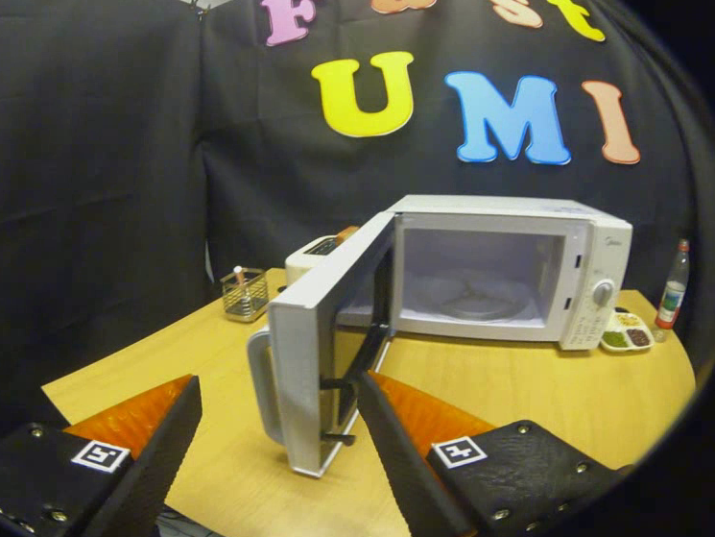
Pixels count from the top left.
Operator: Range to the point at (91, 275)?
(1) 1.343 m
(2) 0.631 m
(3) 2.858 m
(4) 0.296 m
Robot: 2
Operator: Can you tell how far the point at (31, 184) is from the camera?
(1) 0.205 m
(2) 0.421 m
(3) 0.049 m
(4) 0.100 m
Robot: 2
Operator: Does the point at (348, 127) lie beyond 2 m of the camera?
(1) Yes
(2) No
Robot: 2
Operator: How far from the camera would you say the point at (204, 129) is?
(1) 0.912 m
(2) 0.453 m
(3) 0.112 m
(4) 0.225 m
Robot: 1
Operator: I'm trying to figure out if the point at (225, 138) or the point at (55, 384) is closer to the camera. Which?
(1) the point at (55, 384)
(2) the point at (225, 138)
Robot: 1
